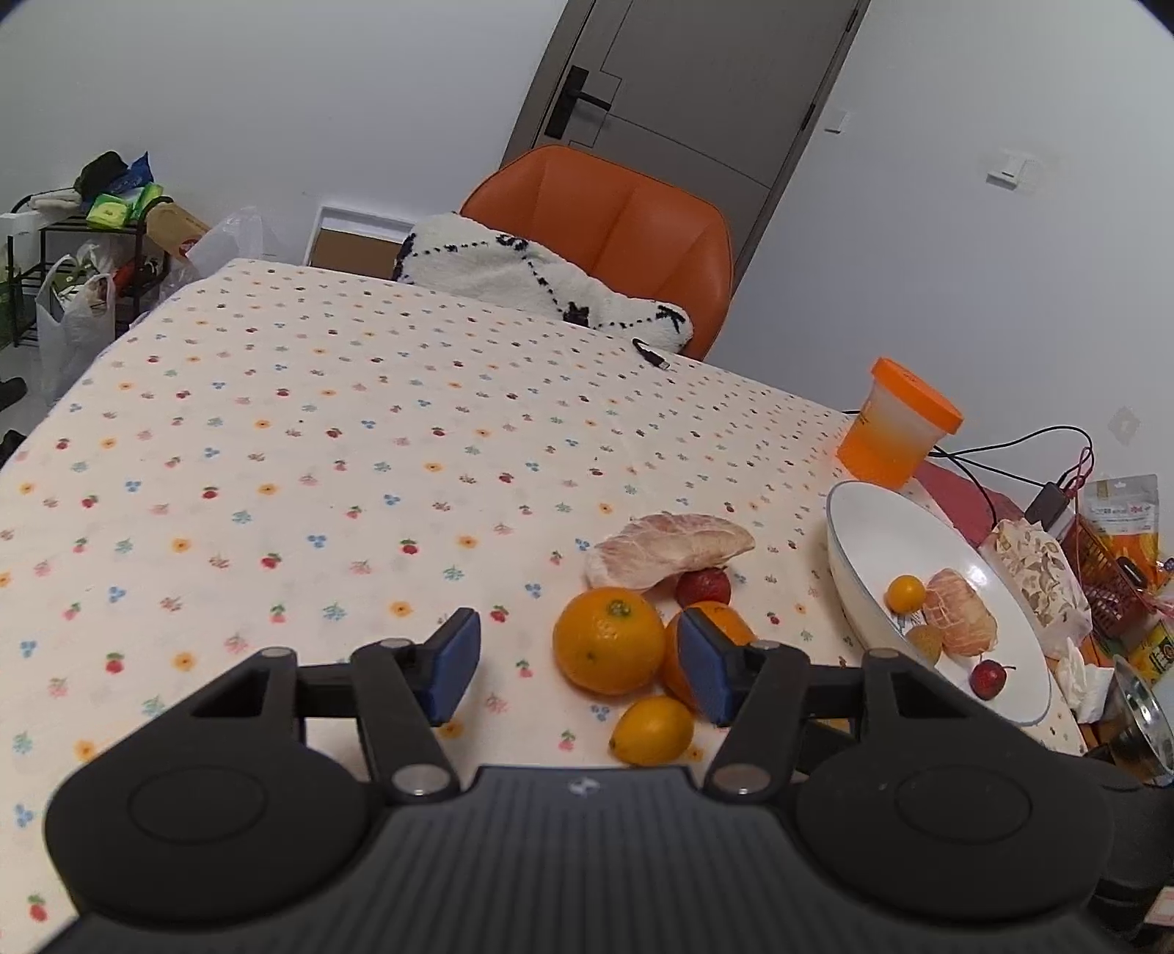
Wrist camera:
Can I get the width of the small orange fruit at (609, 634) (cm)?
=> roughly 3.8 centimeters
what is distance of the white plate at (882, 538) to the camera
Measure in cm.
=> roughly 33.8 centimeters
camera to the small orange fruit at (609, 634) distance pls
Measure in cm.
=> roughly 17.2 centimeters
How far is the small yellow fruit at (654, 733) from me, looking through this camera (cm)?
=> roughly 15.9 centimeters
